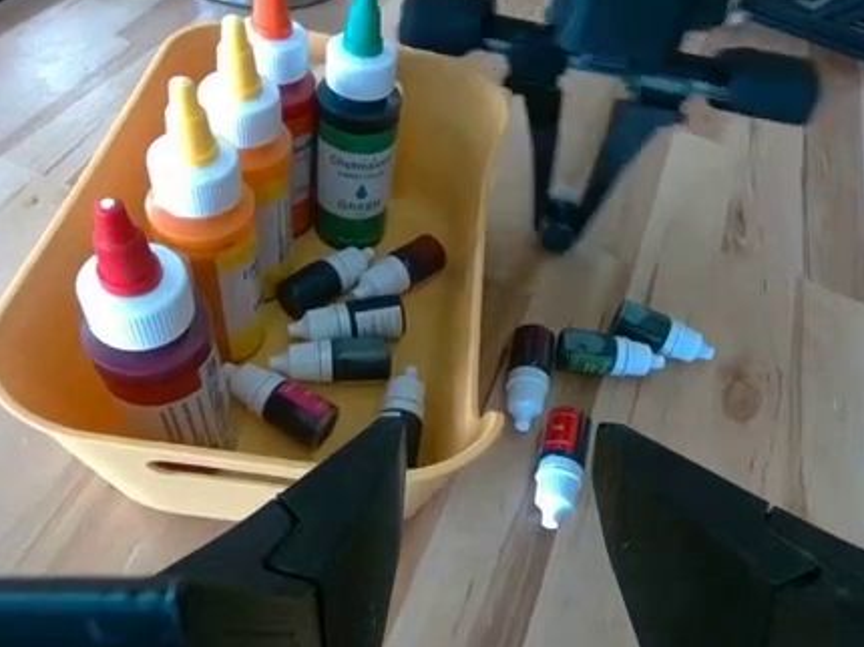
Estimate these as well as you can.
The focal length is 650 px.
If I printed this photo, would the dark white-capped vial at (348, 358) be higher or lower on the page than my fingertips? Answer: Higher.
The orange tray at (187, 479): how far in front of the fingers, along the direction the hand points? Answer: 0.062 m.
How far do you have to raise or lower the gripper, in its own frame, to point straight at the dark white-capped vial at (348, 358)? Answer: 0.042 m down.
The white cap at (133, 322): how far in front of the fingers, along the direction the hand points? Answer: 0.060 m.
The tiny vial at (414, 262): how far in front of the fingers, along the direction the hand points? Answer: 0.197 m.
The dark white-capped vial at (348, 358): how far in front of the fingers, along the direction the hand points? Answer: 0.149 m.
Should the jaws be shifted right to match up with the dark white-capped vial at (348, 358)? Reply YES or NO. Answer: NO.
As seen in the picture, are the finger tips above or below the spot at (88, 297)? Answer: Below.
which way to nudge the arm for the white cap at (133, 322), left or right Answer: Left.
